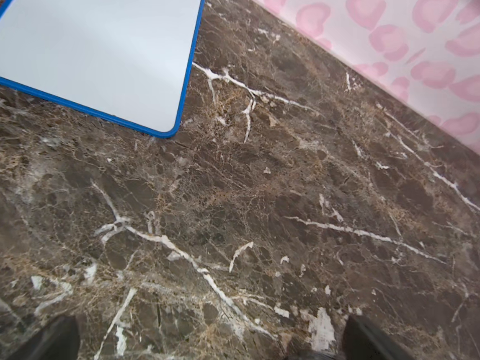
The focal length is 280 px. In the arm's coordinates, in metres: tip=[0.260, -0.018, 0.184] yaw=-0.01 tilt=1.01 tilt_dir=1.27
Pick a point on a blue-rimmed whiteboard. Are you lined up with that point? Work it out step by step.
Blue-rimmed whiteboard: pixel (89, 39)
Going straight down, the gripper lands at: (124, 327)
Offset right in the image ~ -0.077 m
Offset up in the image ~ 0.278 m
Image right, in the arm's axes = (cos(yaw), sin(yaw)) = (cos(-0.01), sin(-0.01)) = (1.000, -0.010)
Image up, in the arm's axes = (-sin(yaw), cos(yaw)) = (0.010, 1.000)
Move = offset right * image right + offset up * image up = -0.077 * (1.000, -0.010) + 0.278 * (0.010, 1.000) = (-0.074, 0.279) m
Target = tip + move = (0.260, -0.018) + (-0.074, 0.279) = (0.186, 0.261) m
Distance to move = sqrt((-0.074)**2 + 0.279**2) = 0.289 m
Lined up (within 0.02 m)? 0.289 >= 0.02, so no
